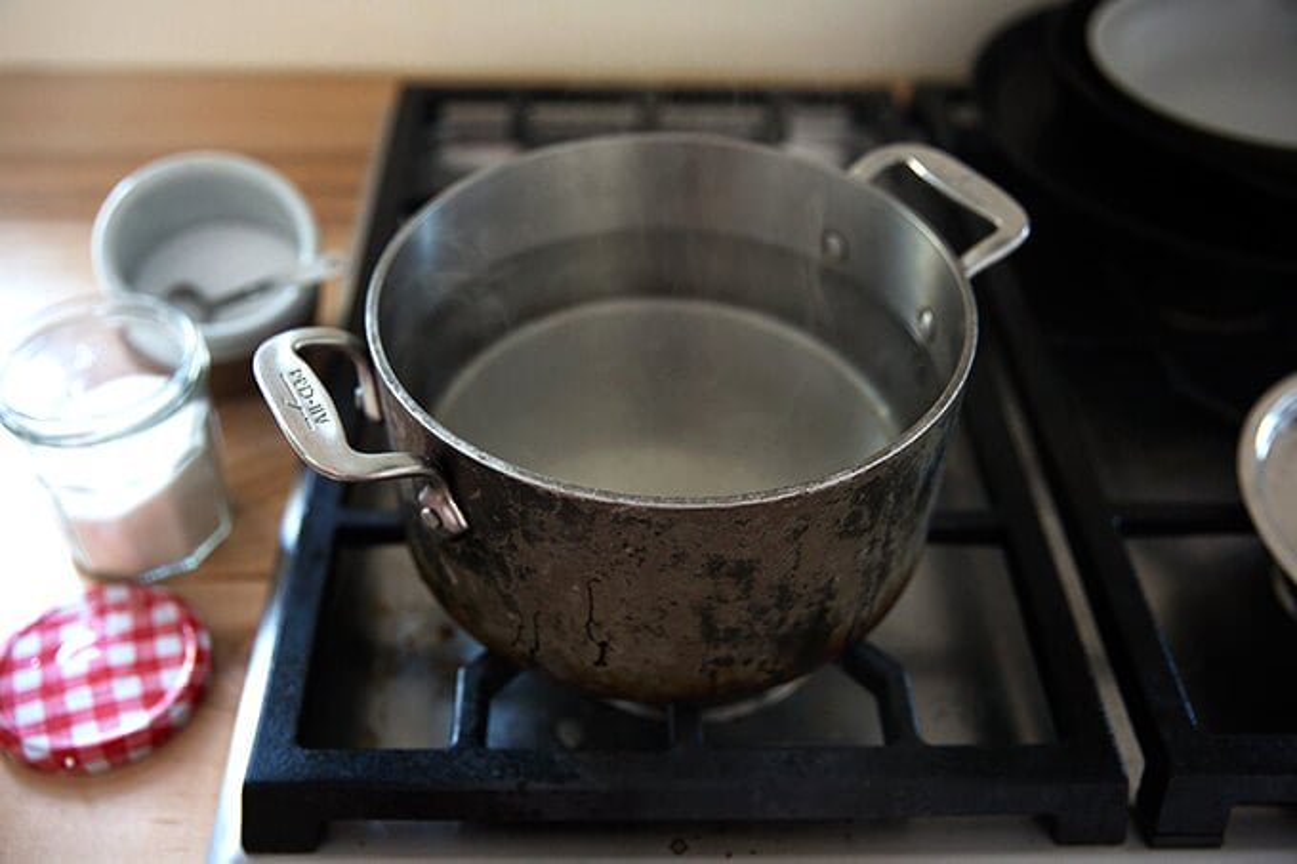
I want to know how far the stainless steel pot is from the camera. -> 894 mm
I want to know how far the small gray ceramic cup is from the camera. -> 953 mm
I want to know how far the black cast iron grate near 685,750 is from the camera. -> 745 mm
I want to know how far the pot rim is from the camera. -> 671 mm
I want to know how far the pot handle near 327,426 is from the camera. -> 705 mm
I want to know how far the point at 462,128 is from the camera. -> 1090 mm
